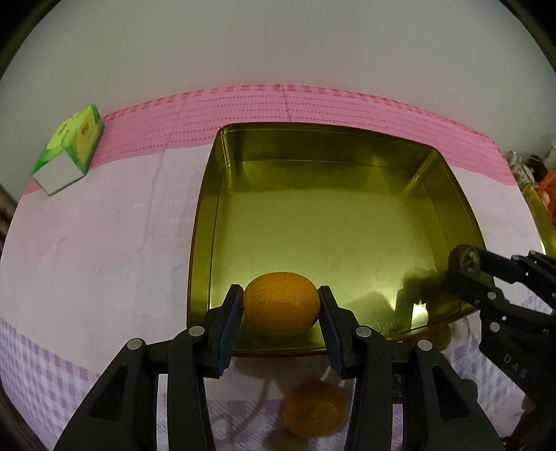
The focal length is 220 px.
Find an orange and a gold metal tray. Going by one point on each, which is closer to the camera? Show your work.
Orange: at (280, 303), depth ≈ 9.8 cm
Gold metal tray: at (365, 213), depth ≈ 19.0 cm
Comparison: 9.8 < 19.0
Answer: orange
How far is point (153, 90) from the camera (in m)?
0.261
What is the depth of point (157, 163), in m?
0.208
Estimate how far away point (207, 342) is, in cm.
7.3
